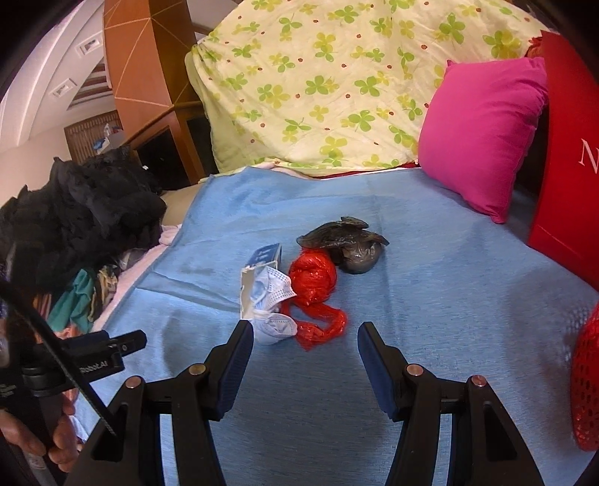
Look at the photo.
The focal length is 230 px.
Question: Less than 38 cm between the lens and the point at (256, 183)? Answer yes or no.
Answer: No

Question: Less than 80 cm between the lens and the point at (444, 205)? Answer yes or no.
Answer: Yes

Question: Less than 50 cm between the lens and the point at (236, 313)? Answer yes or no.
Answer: Yes

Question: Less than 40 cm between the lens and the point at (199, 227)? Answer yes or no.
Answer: No

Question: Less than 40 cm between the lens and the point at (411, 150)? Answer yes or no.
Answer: No

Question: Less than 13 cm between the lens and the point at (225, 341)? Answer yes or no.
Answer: No

